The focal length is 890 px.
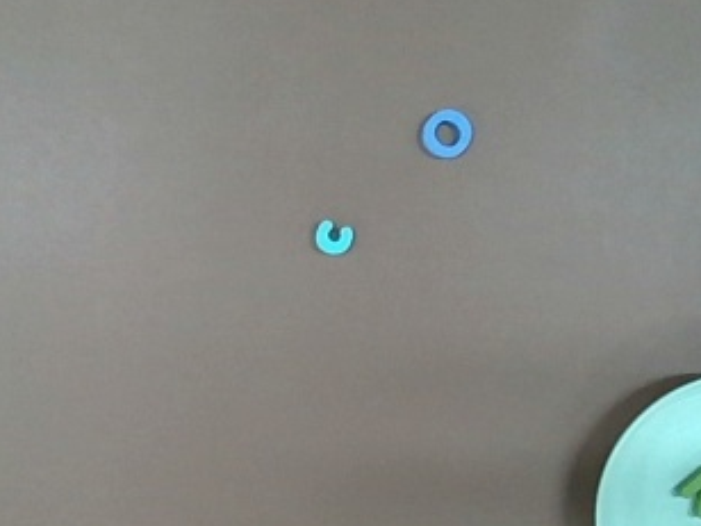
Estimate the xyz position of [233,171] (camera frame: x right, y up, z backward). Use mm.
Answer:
(-83, 63, -619)

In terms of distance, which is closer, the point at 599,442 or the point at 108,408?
the point at 108,408

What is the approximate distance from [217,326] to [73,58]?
21.0cm

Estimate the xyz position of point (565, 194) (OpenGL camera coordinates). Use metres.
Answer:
(0.150, 0.047, -0.647)

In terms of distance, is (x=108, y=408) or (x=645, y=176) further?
(x=645, y=176)

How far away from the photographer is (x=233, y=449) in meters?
0.623

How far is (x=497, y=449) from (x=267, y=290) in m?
0.203

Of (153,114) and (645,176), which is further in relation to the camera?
(645,176)

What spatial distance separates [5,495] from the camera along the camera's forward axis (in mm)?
604

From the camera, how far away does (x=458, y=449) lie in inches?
25.26

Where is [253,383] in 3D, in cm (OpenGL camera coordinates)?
(-7.0, -8.6, -62.4)

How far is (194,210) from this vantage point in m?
0.617

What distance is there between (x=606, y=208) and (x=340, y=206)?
189 mm

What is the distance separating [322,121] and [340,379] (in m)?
0.181

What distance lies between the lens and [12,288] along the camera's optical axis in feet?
1.976

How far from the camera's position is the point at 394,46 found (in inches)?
24.85

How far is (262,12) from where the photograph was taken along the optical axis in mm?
620

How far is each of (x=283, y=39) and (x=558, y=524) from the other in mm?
400

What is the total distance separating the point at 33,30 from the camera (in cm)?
60.1

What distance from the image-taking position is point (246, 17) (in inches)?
24.36

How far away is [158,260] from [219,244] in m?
0.045
